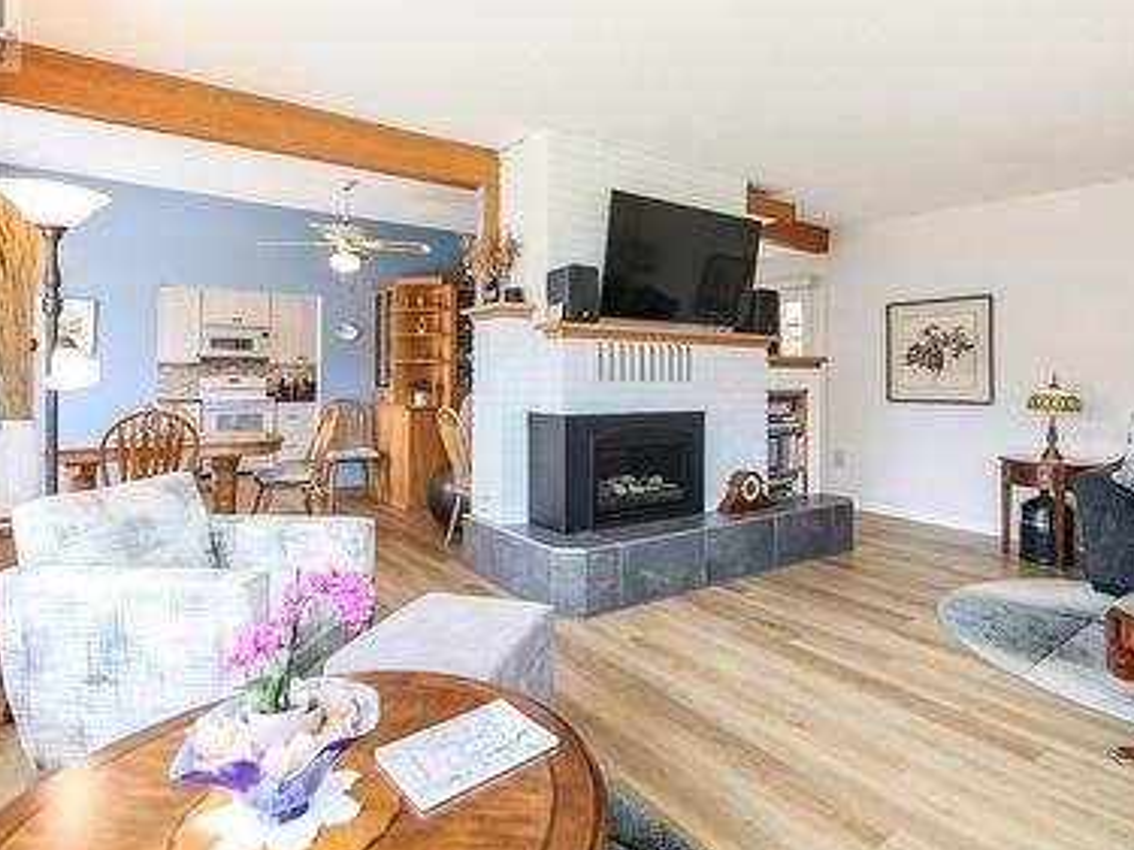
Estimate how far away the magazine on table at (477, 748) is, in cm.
116.8
